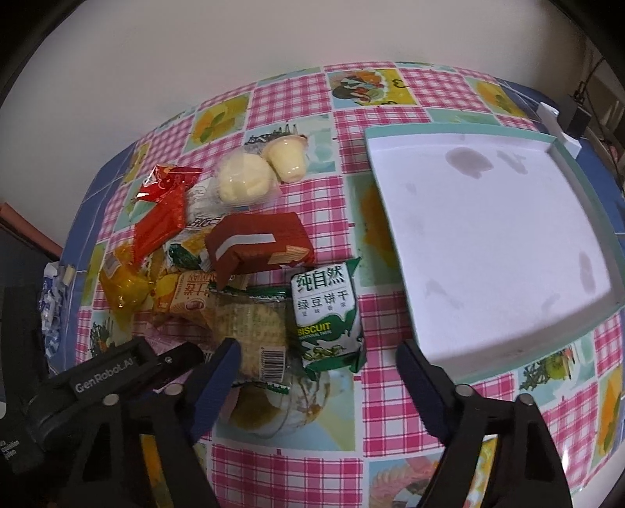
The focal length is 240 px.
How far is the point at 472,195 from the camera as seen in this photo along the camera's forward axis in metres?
0.18

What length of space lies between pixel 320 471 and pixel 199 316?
0.15 meters

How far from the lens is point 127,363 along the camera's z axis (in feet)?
0.28

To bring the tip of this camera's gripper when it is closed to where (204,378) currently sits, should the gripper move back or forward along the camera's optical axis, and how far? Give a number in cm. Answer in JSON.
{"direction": "back", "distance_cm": 5.1}

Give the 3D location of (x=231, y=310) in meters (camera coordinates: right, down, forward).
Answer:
(-0.059, 0.025, 0.157)

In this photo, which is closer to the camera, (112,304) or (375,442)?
(375,442)

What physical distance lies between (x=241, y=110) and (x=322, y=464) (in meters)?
0.46

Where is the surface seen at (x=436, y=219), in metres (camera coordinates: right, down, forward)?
(0.103, -0.048, 0.185)

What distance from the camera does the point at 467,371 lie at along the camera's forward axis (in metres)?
0.14

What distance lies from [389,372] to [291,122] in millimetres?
310

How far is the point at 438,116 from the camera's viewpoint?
23.5cm

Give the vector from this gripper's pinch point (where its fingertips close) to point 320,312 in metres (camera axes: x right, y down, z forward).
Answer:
(0.001, -0.012, 0.026)

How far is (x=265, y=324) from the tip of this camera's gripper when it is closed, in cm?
4.7

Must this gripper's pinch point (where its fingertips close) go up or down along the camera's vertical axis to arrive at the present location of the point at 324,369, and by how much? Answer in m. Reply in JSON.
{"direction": "down", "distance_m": 0.031}

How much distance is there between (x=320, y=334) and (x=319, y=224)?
0.10 metres

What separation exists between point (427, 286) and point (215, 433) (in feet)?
0.69

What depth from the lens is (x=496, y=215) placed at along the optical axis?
173mm

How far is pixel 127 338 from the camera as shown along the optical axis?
21.1 cm

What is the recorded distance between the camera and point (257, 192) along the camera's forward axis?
20.5 centimetres

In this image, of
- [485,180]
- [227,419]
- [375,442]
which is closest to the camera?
[375,442]

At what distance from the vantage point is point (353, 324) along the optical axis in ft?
0.48

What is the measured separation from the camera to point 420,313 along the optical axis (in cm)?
16.3

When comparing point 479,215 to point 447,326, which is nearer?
point 447,326

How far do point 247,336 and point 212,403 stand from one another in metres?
0.08

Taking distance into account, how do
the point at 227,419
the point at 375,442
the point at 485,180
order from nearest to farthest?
the point at 375,442 → the point at 227,419 → the point at 485,180

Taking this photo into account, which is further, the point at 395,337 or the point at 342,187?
the point at 342,187

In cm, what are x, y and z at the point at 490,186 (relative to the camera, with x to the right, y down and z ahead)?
(17.6, -8.9, 18.4)
